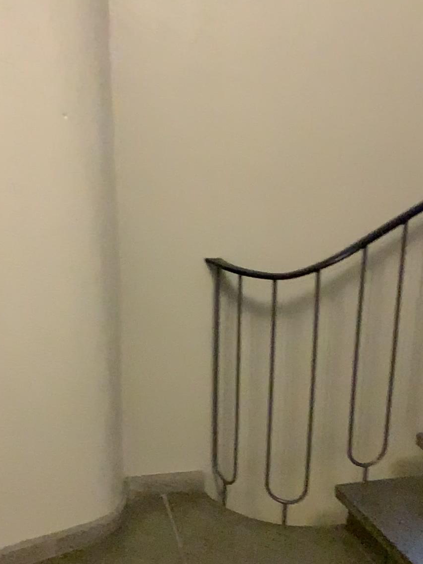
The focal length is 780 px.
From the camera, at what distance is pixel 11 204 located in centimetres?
223

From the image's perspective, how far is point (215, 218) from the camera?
2778 millimetres

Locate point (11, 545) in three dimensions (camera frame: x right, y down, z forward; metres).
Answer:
(-0.64, 0.84, 2.44)

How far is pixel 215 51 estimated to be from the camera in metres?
2.64

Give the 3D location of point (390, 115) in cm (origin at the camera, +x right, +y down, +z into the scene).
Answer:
(62, -58, 283)

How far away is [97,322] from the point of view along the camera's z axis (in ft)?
8.16

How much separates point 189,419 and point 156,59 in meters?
1.28

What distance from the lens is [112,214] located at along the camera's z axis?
8.80 ft

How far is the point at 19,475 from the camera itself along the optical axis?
95.3 inches

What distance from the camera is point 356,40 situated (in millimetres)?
2739

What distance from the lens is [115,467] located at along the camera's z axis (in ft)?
9.28

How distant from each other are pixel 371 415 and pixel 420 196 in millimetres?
863

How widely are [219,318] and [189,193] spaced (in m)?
0.47

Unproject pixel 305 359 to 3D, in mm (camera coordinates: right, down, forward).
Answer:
(353, 295, 2971)

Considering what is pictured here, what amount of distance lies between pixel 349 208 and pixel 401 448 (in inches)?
40.5

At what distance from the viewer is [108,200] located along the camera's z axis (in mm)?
2653
